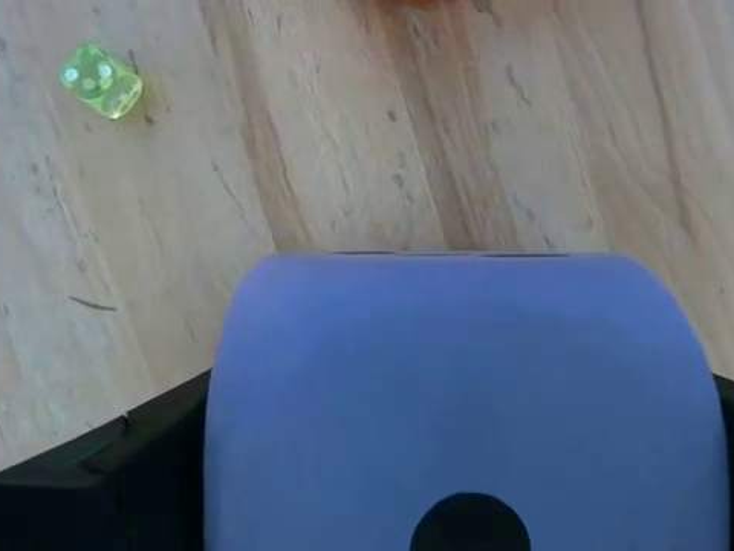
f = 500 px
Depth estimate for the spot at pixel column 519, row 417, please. approx. 0.064 meters
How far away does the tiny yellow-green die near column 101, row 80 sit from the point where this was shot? approx. 0.098 meters
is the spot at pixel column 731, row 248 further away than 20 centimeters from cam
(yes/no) no
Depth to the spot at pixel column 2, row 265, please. approx. 0.106 meters
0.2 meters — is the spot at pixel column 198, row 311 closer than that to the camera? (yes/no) yes
